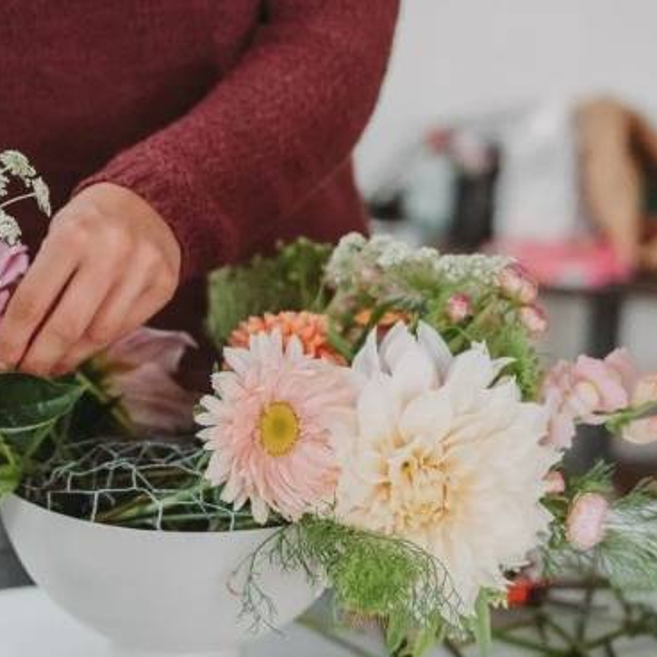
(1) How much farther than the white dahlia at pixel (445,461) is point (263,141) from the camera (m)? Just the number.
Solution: 0.30
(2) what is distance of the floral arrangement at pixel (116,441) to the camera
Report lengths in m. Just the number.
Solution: 1.42
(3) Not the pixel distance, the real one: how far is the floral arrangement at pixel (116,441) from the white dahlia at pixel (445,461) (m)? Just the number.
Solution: 0.22
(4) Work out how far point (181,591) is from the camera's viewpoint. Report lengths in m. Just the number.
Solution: 1.36
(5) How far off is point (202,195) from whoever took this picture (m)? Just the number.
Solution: 1.51
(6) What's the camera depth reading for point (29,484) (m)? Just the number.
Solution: 1.39
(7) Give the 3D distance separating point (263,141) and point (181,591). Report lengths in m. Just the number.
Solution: 0.35
